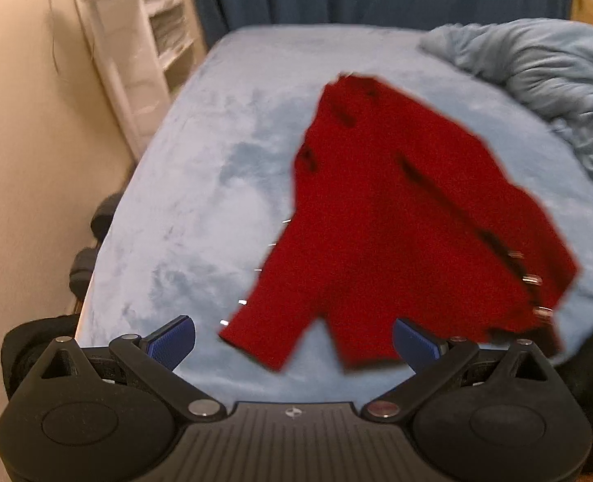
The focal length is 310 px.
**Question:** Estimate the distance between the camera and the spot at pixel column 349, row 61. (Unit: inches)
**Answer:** 32.6 inches.

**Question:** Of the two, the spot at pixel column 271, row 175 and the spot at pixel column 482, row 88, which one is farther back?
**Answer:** The spot at pixel column 482, row 88 is further away.

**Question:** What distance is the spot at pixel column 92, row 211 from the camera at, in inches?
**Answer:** The spot at pixel column 92, row 211 sits about 36.1 inches away.

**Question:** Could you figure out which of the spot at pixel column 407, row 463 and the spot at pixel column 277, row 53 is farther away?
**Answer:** The spot at pixel column 277, row 53 is deeper.

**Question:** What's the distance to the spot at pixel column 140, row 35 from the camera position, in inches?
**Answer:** 30.5 inches, roughly.

